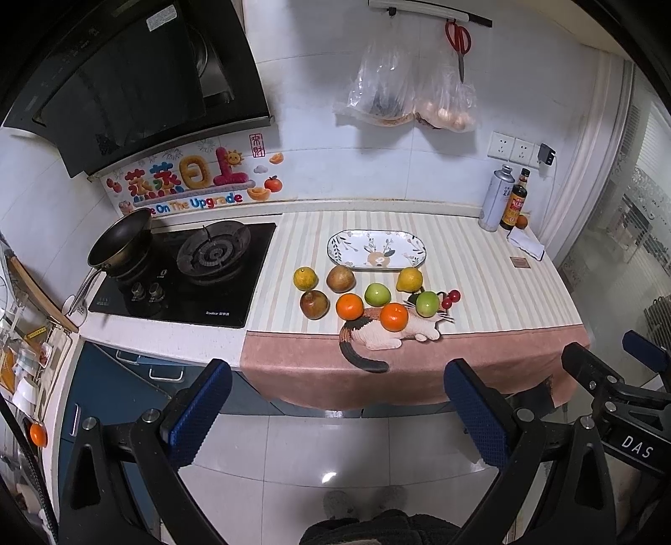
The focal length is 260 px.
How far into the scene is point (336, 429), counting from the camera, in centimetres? 109.1
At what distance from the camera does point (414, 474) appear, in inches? 36.2
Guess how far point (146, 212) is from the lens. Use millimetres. 723
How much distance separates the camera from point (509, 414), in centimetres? 6.5
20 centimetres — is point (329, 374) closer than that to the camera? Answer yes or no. no
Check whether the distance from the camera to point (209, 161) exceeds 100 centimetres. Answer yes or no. no
